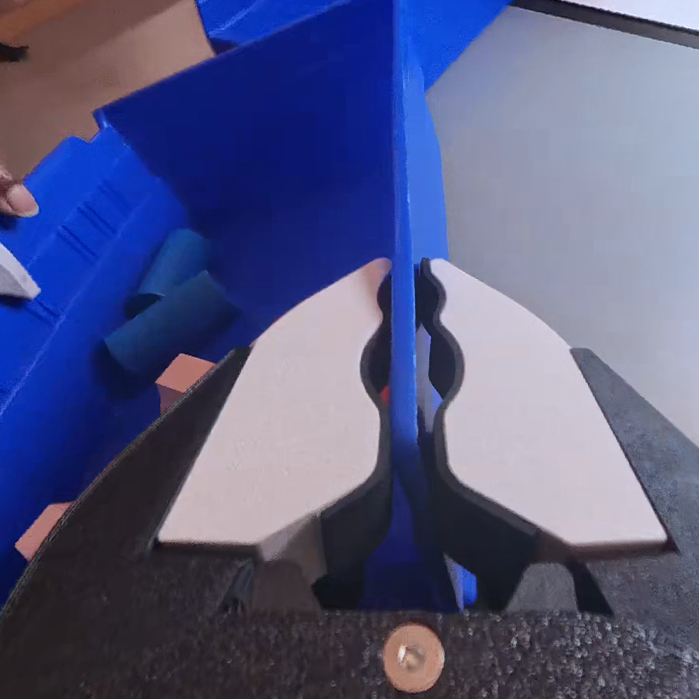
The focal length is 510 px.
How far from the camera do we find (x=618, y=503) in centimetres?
6.6

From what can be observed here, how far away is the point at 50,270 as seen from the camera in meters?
0.276

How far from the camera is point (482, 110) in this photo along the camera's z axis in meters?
0.386

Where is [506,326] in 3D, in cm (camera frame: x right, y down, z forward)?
(3.2, -0.5, 9.8)

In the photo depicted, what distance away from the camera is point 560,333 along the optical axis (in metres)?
0.271

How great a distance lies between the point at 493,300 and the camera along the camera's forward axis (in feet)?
0.346

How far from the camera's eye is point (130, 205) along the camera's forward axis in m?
0.324

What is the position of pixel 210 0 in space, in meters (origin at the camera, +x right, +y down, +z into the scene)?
(-0.119, -0.309, 0.441)

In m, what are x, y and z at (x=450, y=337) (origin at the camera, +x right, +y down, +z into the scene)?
(0.020, -0.003, 0.097)

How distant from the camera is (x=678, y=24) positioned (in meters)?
0.373

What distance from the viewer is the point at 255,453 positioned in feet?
0.261

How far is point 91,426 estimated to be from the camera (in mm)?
273
